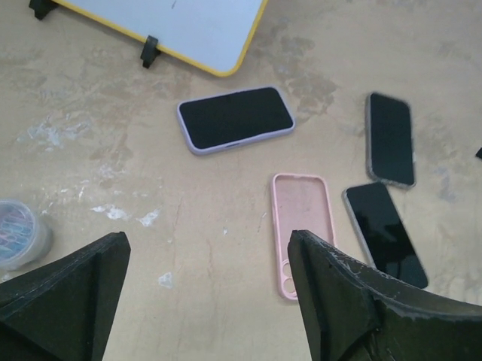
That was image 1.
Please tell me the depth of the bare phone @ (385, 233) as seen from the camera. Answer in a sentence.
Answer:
The bare phone @ (385, 233) appears at a camera distance of 42.5 cm.
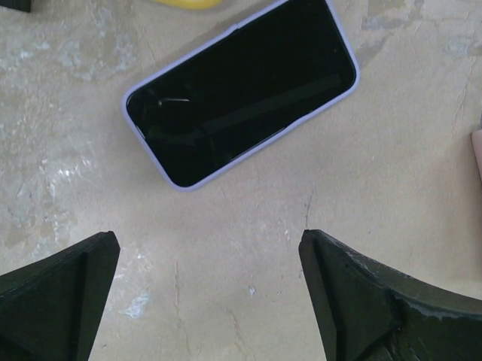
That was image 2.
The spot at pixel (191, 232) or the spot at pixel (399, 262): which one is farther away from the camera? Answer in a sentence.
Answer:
Comparing the spot at pixel (399, 262) and the spot at pixel (191, 232), the more distant object is the spot at pixel (399, 262).
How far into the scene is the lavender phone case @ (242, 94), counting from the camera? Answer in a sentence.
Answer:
The lavender phone case @ (242, 94) lies at roughly 20.9 cm from the camera.
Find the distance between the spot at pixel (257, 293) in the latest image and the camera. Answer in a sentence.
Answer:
The distance between the lens and the spot at pixel (257, 293) in the latest image is 25.4 cm.
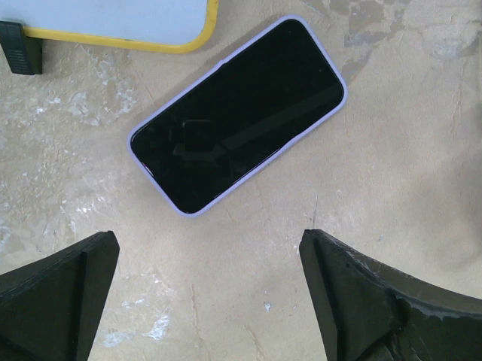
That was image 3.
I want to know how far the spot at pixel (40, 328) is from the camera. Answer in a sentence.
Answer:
From the lens, the spot at pixel (40, 328) is about 8.5 cm away.
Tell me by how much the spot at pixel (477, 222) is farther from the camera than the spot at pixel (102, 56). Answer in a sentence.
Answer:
The depth offset of the spot at pixel (477, 222) relative to the spot at pixel (102, 56) is 6.4 cm.
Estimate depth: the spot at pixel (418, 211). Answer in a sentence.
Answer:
From the viewpoint of this photo, the spot at pixel (418, 211) is 26.8 cm away.
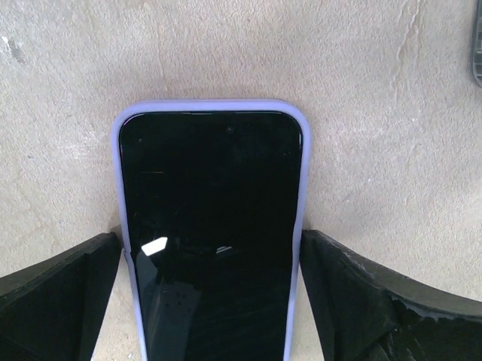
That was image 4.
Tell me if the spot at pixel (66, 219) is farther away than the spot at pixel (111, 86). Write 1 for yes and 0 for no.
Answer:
1
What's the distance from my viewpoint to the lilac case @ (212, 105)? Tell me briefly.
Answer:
The depth of the lilac case @ (212, 105) is 12.3 cm.
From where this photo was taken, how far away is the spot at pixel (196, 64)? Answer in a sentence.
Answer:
Along the camera's viewing axis, the spot at pixel (196, 64) is 12.1 cm out.
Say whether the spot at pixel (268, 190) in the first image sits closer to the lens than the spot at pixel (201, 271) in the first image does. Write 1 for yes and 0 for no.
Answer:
0
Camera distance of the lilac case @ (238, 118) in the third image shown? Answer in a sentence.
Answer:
The scene depth at the lilac case @ (238, 118) in the third image shown is 22.3 cm.
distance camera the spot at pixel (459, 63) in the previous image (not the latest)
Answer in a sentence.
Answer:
Seen from the camera, the spot at pixel (459, 63) in the previous image (not the latest) lies at a depth of 25.5 cm.
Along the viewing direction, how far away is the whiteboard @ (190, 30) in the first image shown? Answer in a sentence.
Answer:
Relative to the camera, the whiteboard @ (190, 30) in the first image shown sits at a depth of 39.8 cm.
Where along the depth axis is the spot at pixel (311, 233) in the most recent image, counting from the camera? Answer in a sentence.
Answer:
The depth of the spot at pixel (311, 233) in the most recent image is 14.1 cm.
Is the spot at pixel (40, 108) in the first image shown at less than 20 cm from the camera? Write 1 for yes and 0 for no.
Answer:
0
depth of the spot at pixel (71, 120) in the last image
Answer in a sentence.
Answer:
The range from the camera to the spot at pixel (71, 120) in the last image is 12.6 cm.
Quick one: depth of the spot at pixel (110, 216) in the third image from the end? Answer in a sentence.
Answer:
The z-distance from the camera to the spot at pixel (110, 216) in the third image from the end is 21.7 cm.
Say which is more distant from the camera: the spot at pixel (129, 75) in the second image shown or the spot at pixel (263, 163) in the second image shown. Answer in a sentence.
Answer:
Between the spot at pixel (129, 75) in the second image shown and the spot at pixel (263, 163) in the second image shown, the greater distance from the camera belongs to the spot at pixel (263, 163) in the second image shown.
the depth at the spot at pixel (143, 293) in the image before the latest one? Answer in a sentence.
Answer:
In camera coordinates, the spot at pixel (143, 293) in the image before the latest one has a depth of 24.3 cm.
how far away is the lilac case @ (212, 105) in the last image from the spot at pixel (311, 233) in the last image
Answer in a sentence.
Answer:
As the crow flies, the spot at pixel (311, 233) in the last image to the lilac case @ (212, 105) in the last image is 6.8 cm.
